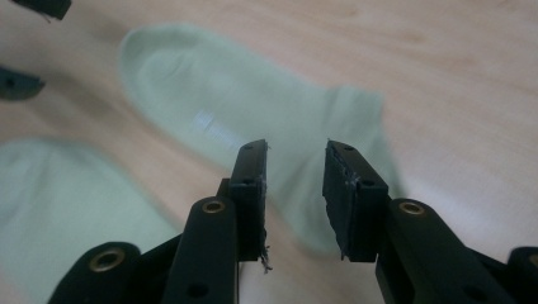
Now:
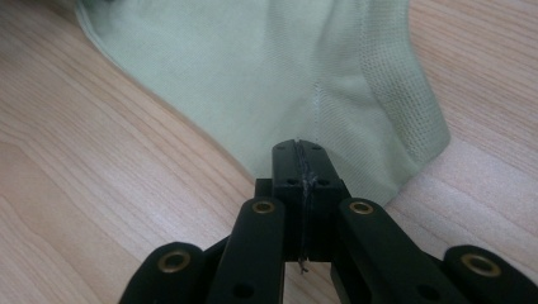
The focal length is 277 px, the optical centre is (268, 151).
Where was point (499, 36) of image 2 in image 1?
[448, 113]
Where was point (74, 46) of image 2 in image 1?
[115, 110]
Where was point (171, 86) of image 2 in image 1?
[205, 147]
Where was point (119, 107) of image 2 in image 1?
[160, 163]
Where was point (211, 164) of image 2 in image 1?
hidden
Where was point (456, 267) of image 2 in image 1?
on the gripper
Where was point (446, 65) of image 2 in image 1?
[415, 133]
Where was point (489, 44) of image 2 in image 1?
[442, 119]
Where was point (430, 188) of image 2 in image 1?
hidden
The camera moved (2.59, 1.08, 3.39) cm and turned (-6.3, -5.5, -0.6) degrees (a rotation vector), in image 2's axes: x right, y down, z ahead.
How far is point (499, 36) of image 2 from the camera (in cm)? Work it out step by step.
In image 1: (448, 113)
Lens distortion: small
With the camera's turn undone = (448, 113) rotated by (6.3, 5.5, 0.6) degrees = (494, 80)
Parallax in y = 80 - 36 = 44 px
Pixels from centre = 80 - 151 = -71 px
Depth = (focal length * move down - pixels from centre * move ahead) / parallax = (277 * 1.08 - (-71) * 3.39) / 44 = (299.16 - (-240.69)) / 44 = 539.85 / 44 = 12.3 cm
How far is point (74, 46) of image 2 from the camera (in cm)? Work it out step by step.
In image 1: (115, 110)
Lens distortion: small
With the camera's turn undone = (115, 110) rotated by (6.3, 5.5, 0.6) degrees = (146, 79)
Parallax in x = 146 - 74 = 72 px
Pixels from centre = 146 - 268 = -122 px
Depth = (focal length * move right - pixels from centre * move ahead) / parallax = (277 * 2.59 - (-122) * 3.39) / 72 = (717.43 - (-413.58)) / 72 = 1131.01 / 72 = 15.7 cm
